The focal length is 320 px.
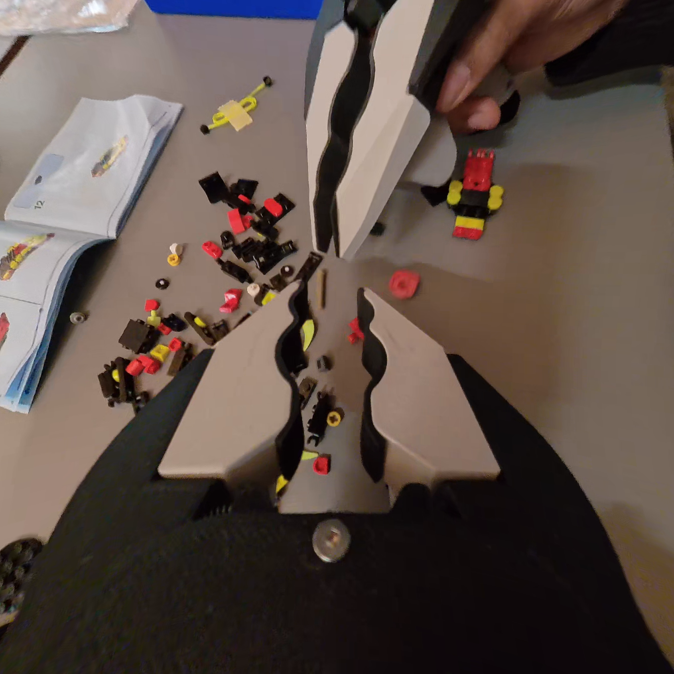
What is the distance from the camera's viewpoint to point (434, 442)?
0.231 ft

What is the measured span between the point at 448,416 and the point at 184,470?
5.8 centimetres

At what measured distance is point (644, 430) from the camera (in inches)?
6.23

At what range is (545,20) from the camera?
139 millimetres

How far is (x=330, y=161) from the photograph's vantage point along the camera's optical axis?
0.144m

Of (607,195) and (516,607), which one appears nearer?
(516,607)

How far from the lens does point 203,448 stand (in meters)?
0.069

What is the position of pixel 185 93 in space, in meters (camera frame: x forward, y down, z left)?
(0.271, -0.215, 0.133)

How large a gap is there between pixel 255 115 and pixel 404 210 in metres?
0.154

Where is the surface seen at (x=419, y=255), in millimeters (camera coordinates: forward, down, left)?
(200, -52, -52)

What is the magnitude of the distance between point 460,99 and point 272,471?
0.154 m

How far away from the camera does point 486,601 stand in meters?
0.046

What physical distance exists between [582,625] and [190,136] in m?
0.330

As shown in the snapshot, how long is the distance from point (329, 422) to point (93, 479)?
12.0cm

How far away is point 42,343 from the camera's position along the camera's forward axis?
201 millimetres

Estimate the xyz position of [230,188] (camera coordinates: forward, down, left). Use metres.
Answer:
(0.228, -0.109, 0.077)

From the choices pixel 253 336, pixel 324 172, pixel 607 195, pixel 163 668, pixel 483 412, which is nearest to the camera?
pixel 163 668

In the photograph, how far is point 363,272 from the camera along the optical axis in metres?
0.201

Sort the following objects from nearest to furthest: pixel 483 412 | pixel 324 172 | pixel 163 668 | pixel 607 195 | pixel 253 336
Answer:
pixel 163 668 < pixel 483 412 < pixel 253 336 < pixel 324 172 < pixel 607 195

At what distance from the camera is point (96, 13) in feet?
1.055

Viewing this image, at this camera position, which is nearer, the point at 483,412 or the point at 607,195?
the point at 483,412

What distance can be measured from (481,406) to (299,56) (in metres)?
0.330

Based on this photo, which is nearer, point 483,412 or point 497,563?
point 497,563
